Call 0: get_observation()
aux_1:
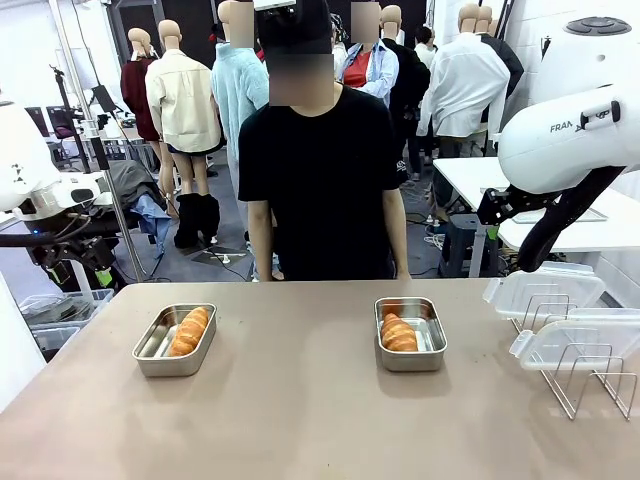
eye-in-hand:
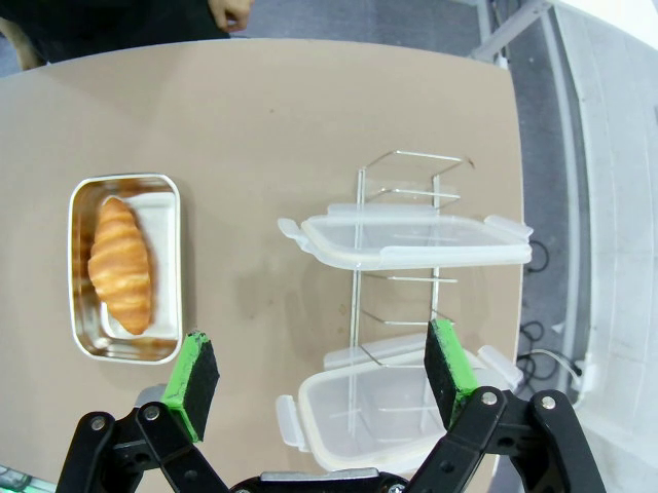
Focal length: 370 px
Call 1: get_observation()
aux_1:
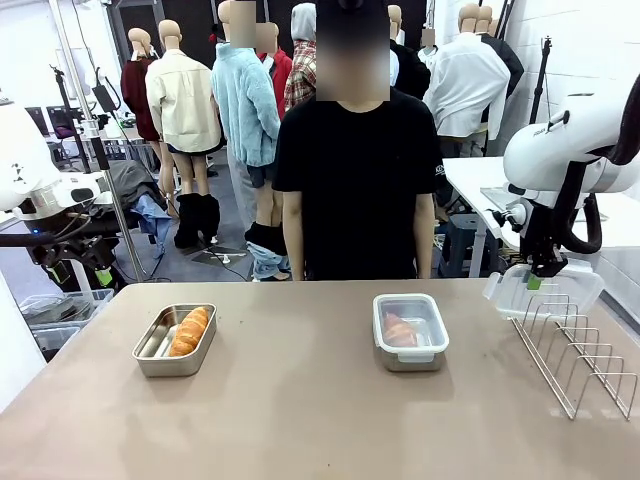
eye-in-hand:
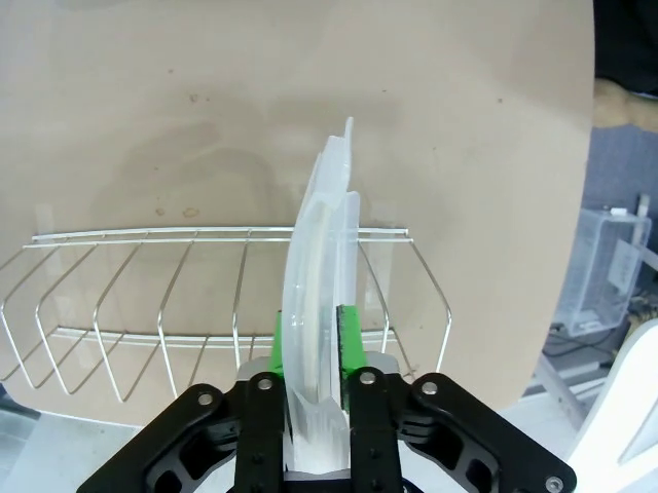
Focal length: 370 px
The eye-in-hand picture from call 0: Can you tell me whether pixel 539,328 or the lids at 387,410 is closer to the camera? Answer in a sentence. Pixel 539,328 and the lids at 387,410 differ in depth, and the closer of them is the lids at 387,410.
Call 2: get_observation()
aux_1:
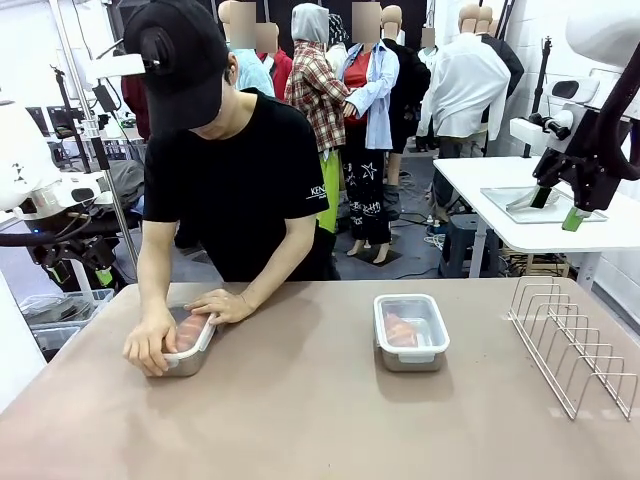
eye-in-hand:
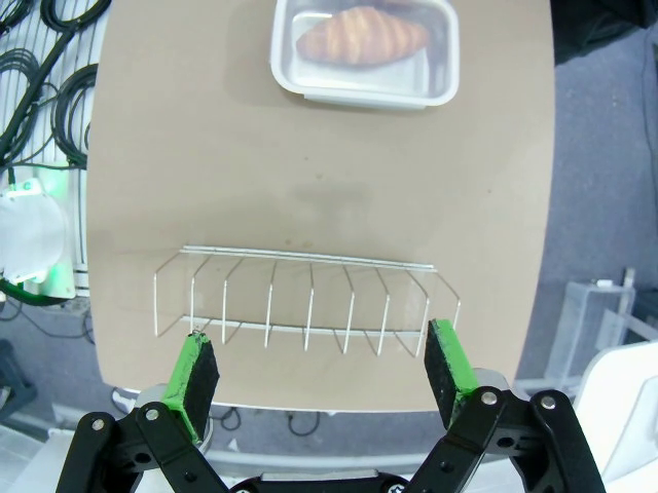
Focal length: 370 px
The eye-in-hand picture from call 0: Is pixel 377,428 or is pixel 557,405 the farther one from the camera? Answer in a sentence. From the camera's viewpoint, the farther of pixel 377,428 and pixel 557,405 is pixel 377,428.
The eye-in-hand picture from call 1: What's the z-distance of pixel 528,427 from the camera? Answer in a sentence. Looking through the camera, pixel 528,427 is about 149.6 cm away.
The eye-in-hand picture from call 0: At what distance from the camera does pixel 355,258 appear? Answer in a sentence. The camera is separated from pixel 355,258 by 24.0 cm.
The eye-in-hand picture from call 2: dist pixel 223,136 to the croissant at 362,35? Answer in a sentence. In the real scene, pixel 223,136 and the croissant at 362,35 are separated by 19.2 cm, point to point.
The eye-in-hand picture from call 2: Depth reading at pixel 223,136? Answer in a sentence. Pixel 223,136 sits 40.6 cm from the camera.
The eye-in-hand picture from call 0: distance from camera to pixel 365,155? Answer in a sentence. Pixel 365,155 is at a depth of 40.7 cm.
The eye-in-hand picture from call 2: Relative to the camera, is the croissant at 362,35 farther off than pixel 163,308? no
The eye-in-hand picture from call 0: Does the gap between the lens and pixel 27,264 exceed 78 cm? no
